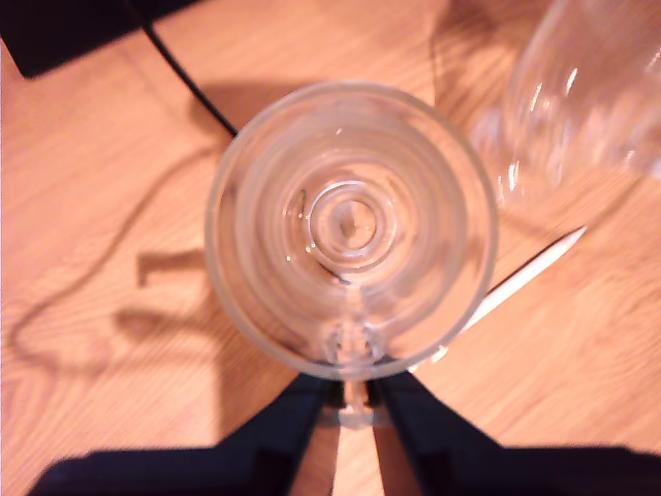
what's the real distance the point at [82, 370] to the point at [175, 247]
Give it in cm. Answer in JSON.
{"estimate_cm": 8.7}
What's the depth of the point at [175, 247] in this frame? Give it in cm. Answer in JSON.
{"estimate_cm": 28.3}
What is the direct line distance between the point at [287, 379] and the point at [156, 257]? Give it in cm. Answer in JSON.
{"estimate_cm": 10.7}
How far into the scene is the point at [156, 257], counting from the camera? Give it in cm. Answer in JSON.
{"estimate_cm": 28.1}
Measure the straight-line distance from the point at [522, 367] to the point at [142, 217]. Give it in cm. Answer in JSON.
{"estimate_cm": 25.1}
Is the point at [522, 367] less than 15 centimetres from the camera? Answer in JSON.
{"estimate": false}
